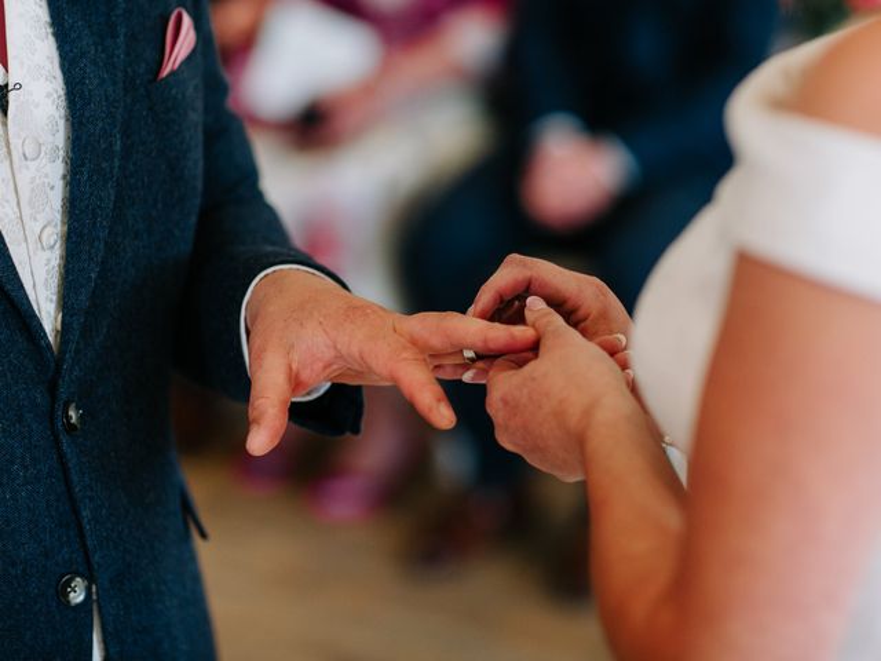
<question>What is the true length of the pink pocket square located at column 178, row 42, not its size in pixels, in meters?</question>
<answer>around 0.048 m</answer>
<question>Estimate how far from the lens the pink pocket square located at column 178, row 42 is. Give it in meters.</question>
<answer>around 1.100 m</answer>
